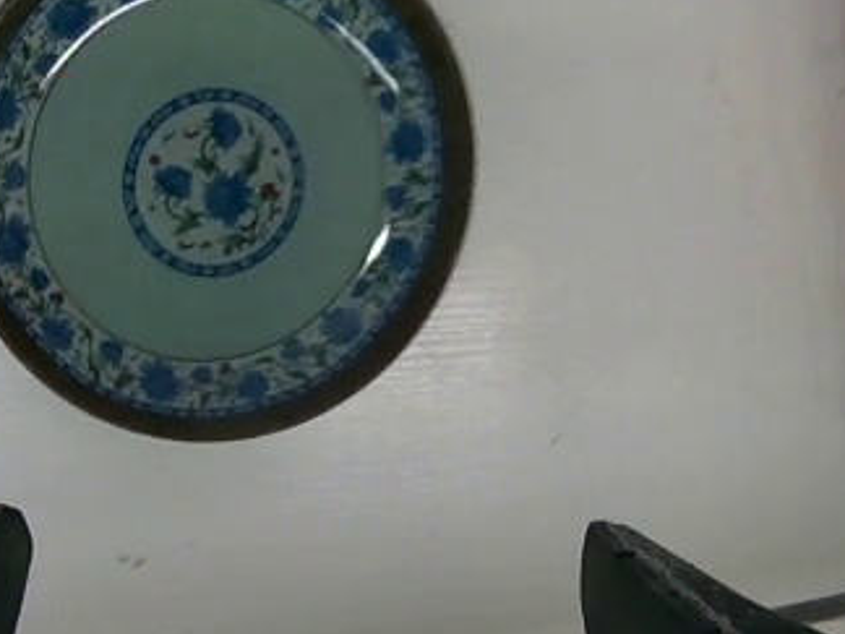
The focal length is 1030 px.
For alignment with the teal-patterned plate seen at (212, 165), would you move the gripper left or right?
Going by the photo, left.
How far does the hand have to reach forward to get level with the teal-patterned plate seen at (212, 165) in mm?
Still 162 millimeters.
